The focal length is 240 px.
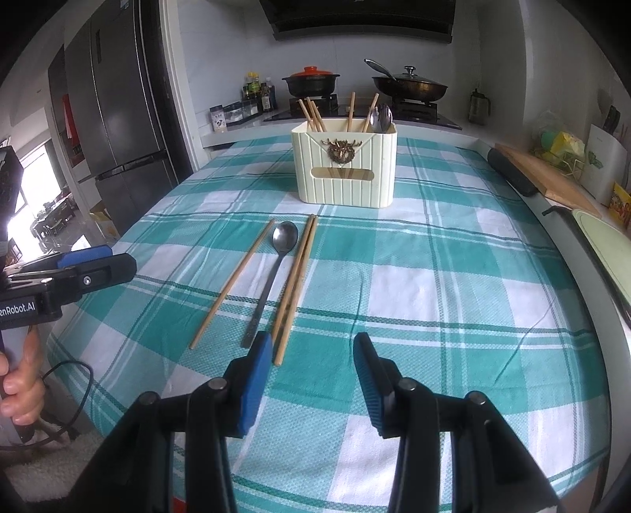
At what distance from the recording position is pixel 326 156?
1.084 feet

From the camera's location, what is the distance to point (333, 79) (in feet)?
2.591

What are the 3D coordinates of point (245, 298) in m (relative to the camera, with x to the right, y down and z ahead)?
(-0.073, 0.029, 0.264)

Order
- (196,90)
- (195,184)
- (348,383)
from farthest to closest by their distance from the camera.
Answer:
1. (196,90)
2. (195,184)
3. (348,383)

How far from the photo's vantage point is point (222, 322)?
0.243 metres

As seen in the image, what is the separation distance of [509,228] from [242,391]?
1.487 ft

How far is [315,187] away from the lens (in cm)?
37.4

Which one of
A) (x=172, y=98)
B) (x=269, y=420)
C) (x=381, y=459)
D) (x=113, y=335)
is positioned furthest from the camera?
(x=172, y=98)

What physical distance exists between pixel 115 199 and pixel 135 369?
4.855ft

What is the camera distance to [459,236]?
0.308m

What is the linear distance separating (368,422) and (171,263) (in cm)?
33.5

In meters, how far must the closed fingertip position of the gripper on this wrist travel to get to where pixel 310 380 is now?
0.084

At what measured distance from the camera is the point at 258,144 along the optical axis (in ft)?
2.405

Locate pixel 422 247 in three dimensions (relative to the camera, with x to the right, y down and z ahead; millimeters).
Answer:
(148, -34, 299)

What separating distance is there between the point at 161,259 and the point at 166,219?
0.143 meters

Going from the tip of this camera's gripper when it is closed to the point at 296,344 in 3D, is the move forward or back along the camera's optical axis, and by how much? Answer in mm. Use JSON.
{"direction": "forward", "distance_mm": 90}

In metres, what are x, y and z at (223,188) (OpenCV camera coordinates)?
(-0.193, -0.185, 0.484)

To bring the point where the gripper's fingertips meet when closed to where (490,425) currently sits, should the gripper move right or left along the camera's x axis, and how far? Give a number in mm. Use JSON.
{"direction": "right", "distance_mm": 57}

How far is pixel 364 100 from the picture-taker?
1015 mm

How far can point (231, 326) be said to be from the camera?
0.239 meters

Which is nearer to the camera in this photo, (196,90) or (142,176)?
(196,90)

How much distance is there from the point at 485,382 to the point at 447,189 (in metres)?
0.380

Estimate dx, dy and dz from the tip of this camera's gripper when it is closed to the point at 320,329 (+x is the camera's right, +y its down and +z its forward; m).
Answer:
(0.008, 0.018, 0.100)

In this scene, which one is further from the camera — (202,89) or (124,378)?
(202,89)

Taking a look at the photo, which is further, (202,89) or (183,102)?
(202,89)

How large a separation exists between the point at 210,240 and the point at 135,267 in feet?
0.780

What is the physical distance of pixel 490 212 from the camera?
0.347 metres
